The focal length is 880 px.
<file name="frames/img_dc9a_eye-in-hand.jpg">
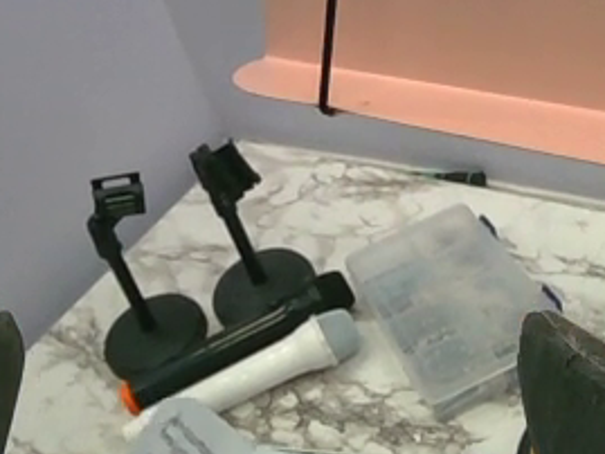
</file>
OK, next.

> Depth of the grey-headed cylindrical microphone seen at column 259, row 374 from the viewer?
The depth is 80.5cm.
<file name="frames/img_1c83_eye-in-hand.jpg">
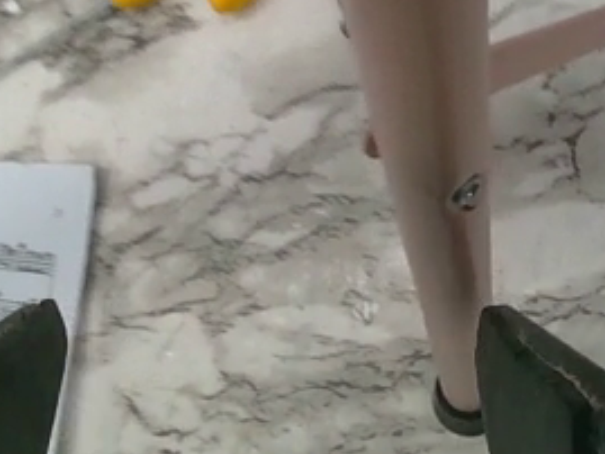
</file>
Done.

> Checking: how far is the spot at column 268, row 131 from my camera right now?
About 29.2cm.
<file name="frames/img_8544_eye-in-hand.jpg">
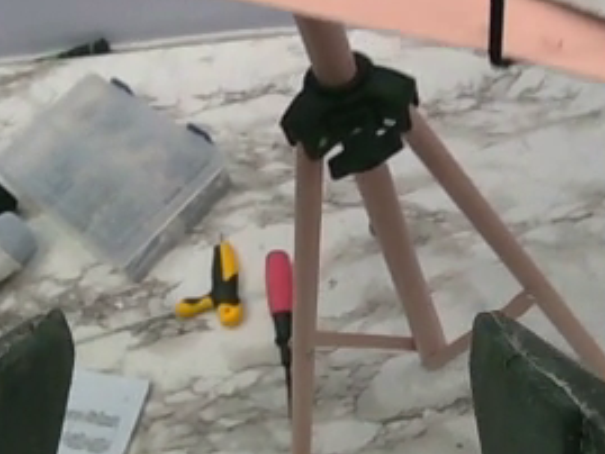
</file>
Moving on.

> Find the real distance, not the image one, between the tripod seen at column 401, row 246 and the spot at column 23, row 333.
Looks like 38.1cm.
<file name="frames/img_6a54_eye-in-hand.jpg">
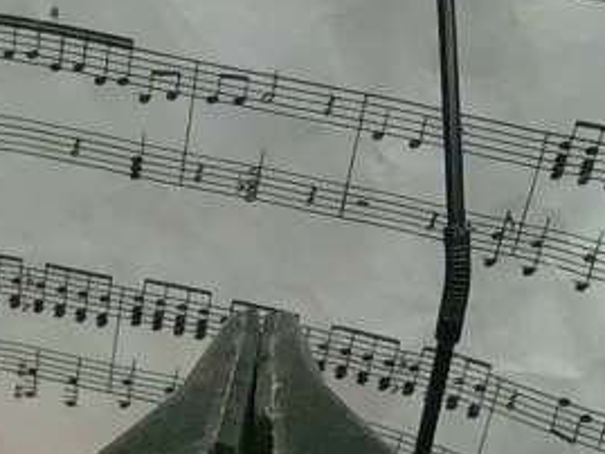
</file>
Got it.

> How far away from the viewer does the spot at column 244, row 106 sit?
Close to 17.3cm.
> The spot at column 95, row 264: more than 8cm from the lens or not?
yes
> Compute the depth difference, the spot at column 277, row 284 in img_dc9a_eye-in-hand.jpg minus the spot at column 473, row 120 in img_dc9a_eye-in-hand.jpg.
64.0cm.
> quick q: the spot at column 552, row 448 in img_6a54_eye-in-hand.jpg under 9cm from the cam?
no
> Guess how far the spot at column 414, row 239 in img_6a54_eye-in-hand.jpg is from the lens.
Somewhere near 17.9cm.
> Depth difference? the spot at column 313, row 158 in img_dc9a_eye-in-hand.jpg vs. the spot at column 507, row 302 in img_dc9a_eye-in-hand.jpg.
31.9cm farther.
